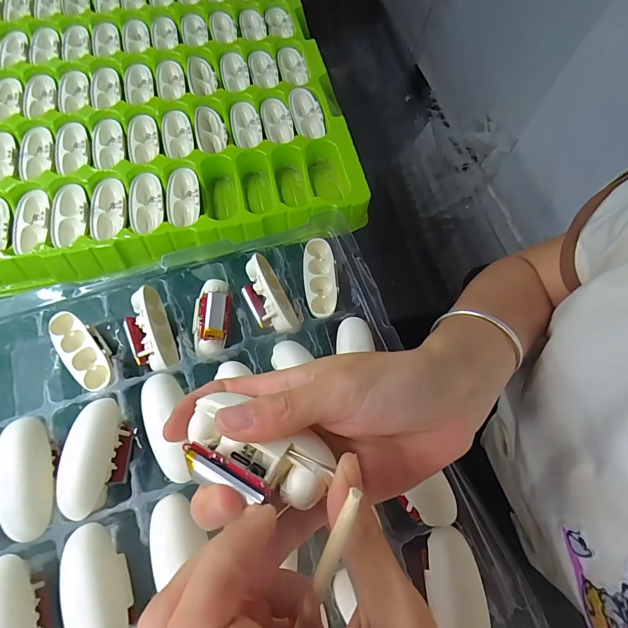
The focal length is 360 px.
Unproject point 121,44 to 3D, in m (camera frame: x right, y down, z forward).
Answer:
(-0.205, -0.288, 0.388)

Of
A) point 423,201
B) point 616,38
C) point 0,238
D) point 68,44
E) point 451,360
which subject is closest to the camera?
point 451,360

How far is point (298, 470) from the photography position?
0.138 m

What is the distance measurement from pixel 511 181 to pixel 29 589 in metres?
0.865

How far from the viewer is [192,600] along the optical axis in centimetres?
8.8

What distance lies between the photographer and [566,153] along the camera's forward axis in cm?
64.3

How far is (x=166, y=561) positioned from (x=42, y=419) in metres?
0.119

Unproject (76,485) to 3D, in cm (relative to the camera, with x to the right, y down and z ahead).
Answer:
(-13.6, 9.8, 20.8)

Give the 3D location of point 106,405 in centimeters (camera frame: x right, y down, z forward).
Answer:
(-13.2, 5.8, 23.2)

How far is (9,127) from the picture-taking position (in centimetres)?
33.1

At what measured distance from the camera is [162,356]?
0.251 metres

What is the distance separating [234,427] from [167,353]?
0.472ft

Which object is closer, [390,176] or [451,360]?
[451,360]

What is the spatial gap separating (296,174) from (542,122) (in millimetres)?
527

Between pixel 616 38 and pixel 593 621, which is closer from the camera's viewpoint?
pixel 593 621

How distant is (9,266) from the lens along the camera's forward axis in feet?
0.910

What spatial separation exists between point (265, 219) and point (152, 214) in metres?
0.098

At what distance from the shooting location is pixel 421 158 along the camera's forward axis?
3.285 ft

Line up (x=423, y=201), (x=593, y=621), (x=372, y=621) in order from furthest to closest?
(x=423, y=201) → (x=593, y=621) → (x=372, y=621)

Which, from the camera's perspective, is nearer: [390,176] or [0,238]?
[0,238]

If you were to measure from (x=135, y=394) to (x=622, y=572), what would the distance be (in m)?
0.283

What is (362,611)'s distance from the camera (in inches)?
4.41

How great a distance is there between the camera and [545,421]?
9.93 inches
